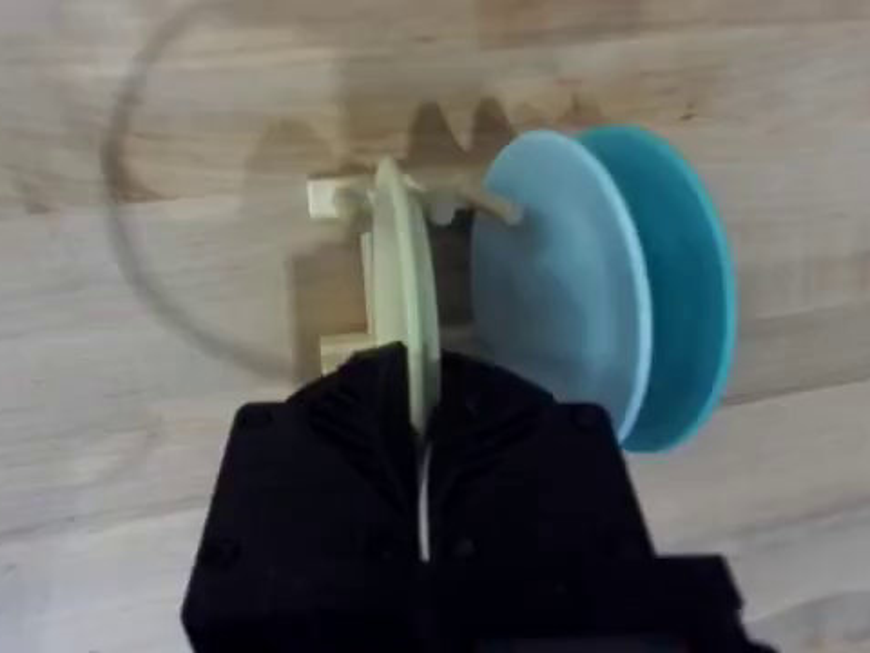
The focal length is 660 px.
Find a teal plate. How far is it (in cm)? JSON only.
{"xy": [664, 191], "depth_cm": 19.9}
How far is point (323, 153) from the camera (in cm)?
26.6
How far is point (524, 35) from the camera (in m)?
0.269
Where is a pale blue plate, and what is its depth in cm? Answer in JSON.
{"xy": [562, 309], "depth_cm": 22.3}
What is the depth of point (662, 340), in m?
0.208
